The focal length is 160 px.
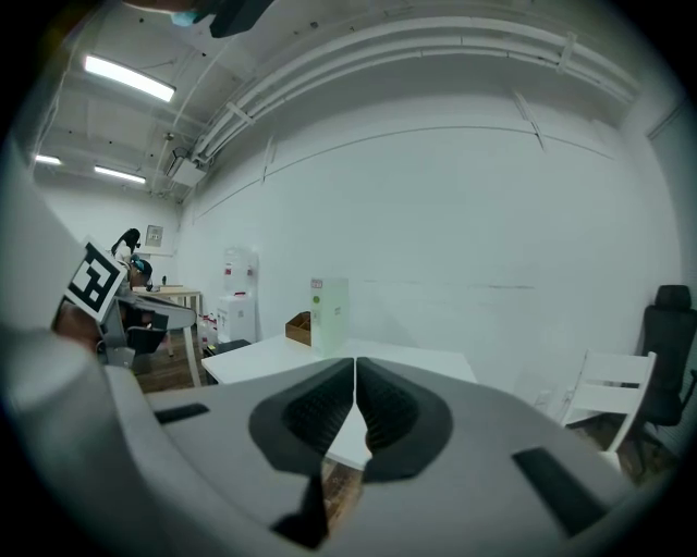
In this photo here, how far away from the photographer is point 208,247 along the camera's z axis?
82.29 inches

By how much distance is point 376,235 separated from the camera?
1.017 metres

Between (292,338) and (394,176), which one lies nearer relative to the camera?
(292,338)

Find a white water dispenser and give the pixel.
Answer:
[237,293]

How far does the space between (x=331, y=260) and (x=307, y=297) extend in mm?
344

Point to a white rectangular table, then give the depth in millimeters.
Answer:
(264, 358), 578 millimeters

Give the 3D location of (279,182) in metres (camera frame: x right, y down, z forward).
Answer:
(-0.731, -0.946, 1.435)

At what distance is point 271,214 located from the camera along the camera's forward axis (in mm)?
1444

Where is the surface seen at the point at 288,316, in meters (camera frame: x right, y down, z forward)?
(-0.538, 0.333, 1.303)

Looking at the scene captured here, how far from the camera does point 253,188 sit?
1.630 m

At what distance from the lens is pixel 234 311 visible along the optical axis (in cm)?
127.8

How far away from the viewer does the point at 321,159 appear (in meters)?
1.234

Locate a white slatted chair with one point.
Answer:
(604, 401)

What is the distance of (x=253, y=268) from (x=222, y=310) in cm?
50.4

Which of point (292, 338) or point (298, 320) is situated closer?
point (292, 338)

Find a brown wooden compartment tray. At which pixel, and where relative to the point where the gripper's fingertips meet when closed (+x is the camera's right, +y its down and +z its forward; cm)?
[296, 327], offset (-26.6, 20.2, 65.9)

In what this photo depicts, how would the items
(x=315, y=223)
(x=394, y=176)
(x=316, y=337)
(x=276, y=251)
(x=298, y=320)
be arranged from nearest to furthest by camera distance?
1. (x=316, y=337)
2. (x=298, y=320)
3. (x=394, y=176)
4. (x=315, y=223)
5. (x=276, y=251)

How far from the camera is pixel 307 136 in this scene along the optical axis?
133.5 cm

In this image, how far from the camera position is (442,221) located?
858 mm

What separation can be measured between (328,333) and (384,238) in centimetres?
65.5

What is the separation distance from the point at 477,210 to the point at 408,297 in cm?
65.6
